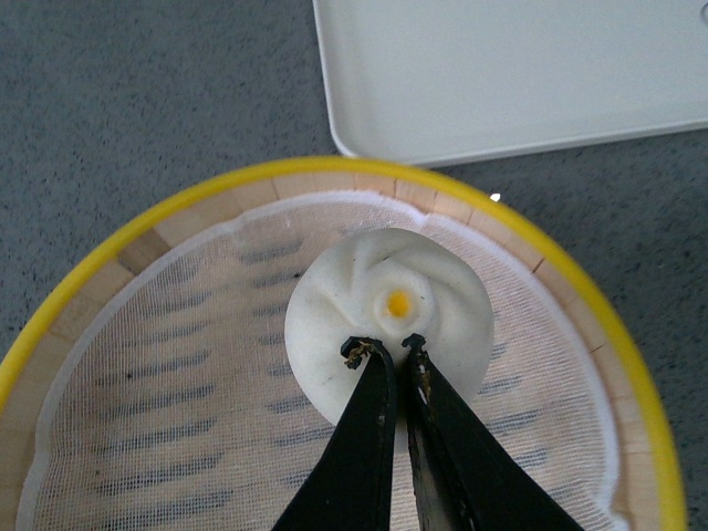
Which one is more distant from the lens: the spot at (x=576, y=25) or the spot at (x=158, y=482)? the spot at (x=576, y=25)
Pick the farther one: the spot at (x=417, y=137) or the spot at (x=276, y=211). the spot at (x=417, y=137)
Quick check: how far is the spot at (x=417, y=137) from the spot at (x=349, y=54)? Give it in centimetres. around 8.4 cm
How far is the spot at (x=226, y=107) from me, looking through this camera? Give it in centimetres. around 28.1 cm
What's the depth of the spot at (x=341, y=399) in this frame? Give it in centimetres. around 9.8 cm
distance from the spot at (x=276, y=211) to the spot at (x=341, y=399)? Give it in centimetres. around 11.6 cm
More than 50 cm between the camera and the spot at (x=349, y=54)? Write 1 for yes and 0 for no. 0
